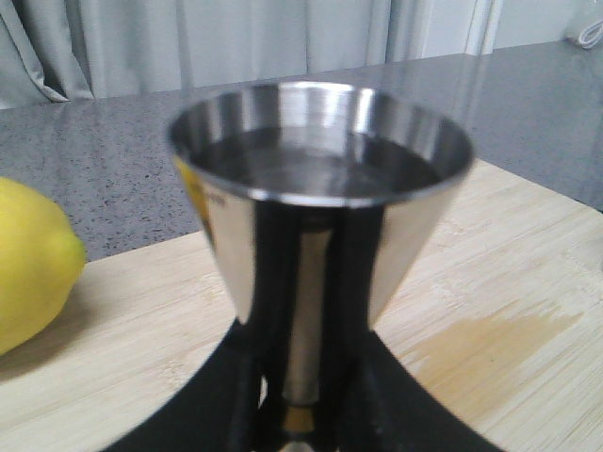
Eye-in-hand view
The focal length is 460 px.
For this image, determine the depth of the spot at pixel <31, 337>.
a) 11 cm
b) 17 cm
b)
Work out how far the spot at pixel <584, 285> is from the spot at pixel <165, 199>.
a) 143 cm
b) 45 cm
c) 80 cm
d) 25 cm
d)
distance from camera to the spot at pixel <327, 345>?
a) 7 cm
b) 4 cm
a)
